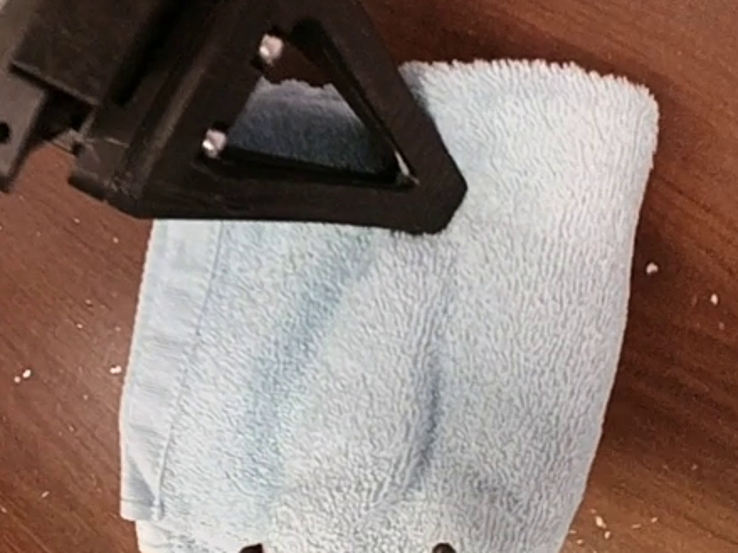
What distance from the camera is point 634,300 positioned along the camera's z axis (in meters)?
0.15

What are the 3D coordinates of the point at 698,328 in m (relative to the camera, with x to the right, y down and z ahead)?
(0.096, 0.015, 0.146)

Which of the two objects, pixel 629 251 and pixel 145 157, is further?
pixel 629 251

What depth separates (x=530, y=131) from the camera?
0.13 m

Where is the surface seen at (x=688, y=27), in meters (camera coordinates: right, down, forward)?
(0.102, -0.078, 0.149)

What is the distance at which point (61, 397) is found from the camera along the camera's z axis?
20.0 centimetres

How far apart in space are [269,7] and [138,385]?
126mm

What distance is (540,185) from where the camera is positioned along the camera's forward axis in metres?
0.13

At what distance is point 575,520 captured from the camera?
151mm

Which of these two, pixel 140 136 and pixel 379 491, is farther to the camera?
pixel 379 491

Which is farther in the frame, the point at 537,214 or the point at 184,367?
the point at 184,367

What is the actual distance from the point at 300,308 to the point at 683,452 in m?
0.12

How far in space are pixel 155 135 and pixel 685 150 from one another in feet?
0.47

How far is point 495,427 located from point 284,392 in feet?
0.20

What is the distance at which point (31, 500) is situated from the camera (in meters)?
0.20

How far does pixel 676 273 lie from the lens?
14.9 cm

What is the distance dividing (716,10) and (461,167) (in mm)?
107

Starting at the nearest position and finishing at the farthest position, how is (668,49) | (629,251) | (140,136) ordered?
(140,136), (629,251), (668,49)

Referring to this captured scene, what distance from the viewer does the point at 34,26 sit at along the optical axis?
0.07 m

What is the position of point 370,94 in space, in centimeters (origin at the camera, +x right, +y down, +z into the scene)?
(0.1, -3.8, 11.6)

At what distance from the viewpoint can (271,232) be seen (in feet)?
0.54

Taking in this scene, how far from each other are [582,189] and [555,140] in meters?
0.01

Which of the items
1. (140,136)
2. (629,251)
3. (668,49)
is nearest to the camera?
(140,136)
